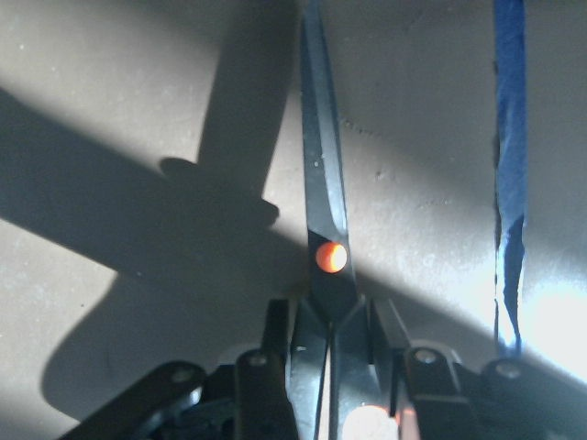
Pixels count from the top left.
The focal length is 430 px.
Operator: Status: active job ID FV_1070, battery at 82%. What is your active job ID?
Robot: My active job ID is FV_1070.
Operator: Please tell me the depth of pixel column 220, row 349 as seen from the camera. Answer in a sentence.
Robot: Along the camera's viewing axis, pixel column 220, row 349 is 15.9 cm out.
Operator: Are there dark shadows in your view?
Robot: Yes, dark shadows fall across the left side of the view.
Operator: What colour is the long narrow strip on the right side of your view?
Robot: Blue.
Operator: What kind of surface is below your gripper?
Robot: A plain grey, lightly speckled surface.
